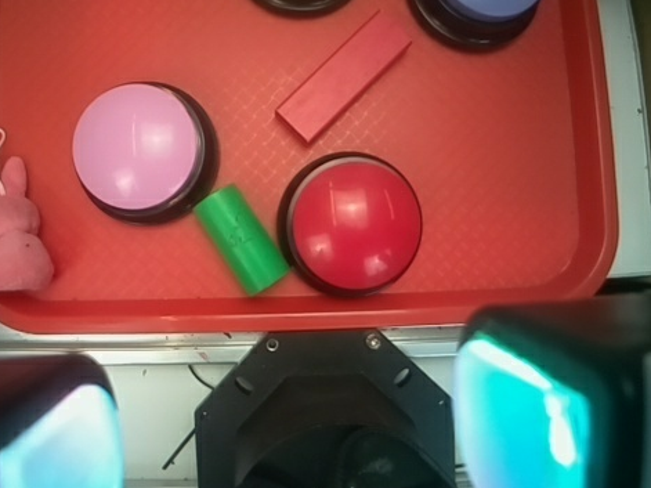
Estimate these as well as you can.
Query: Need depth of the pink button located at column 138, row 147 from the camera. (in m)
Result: 0.240
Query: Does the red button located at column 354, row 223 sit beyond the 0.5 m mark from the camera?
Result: No.
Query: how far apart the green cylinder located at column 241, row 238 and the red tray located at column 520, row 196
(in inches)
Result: 7.1
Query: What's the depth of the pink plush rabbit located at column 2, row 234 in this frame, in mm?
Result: 243
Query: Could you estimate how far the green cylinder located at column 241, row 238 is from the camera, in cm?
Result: 25.8
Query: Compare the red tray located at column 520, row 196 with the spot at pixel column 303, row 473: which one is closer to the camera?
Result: spot at pixel column 303, row 473
